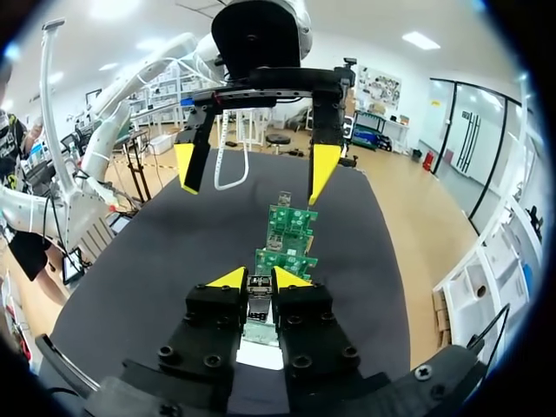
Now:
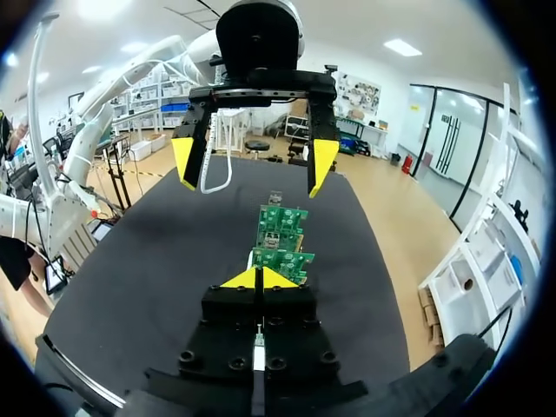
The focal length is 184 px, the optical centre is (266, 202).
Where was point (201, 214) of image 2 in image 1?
[216, 209]
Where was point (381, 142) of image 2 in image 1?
[403, 138]
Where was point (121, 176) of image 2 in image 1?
[140, 170]
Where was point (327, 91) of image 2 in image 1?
[331, 90]
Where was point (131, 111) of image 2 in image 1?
[150, 106]
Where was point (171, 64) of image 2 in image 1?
[184, 62]
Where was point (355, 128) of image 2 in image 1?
[377, 122]
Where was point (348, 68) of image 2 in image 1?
[368, 61]
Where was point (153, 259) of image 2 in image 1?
[167, 253]
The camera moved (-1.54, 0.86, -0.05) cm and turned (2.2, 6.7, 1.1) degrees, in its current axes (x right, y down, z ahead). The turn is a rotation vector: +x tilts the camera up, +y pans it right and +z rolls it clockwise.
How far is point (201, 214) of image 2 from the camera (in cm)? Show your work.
Same point in image 1: (216, 209)
Lens distortion: small
Without the rotation = (216, 209) rotated by (-2.2, -6.7, -1.1) degrees = (192, 218)
Disparity in x = 192 - 201 = -9 px, too small to triangulate
Depth by eye ~ 44.2 cm
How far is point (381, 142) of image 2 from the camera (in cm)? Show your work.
Same point in image 1: (403, 138)
Lens distortion: too large to triangulate
Depth by eye ~ 390.0 cm
